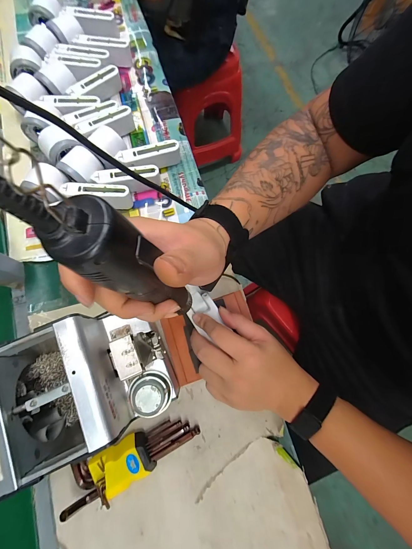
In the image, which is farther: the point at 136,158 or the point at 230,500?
the point at 136,158

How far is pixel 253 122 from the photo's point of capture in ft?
5.02

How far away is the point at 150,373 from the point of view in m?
0.29

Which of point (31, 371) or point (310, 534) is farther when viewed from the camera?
point (310, 534)

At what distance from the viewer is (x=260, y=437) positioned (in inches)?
13.72

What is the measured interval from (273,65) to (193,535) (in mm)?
2396

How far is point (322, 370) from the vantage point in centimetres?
47.3

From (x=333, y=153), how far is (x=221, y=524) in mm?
502

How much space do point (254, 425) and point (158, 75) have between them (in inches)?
26.98

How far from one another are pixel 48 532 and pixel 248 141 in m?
1.72

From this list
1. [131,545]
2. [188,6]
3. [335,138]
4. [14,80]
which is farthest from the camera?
[188,6]

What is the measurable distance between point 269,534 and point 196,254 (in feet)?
1.36

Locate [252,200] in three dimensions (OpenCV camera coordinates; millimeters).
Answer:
(49, -77, 258)

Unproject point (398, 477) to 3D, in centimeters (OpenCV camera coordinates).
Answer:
(18.1, 19.1, 23.2)

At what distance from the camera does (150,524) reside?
0.33 metres

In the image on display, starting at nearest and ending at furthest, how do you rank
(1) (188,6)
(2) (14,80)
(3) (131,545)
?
(3) (131,545) → (2) (14,80) → (1) (188,6)

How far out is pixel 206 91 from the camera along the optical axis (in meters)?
1.00

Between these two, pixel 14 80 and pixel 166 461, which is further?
pixel 14 80

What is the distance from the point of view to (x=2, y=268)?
0.35 metres

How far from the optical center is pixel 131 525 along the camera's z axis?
32.6cm

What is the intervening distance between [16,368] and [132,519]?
255 millimetres

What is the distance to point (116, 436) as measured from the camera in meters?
0.23

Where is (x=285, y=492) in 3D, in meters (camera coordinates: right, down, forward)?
(0.111, 0.302, 0.343)
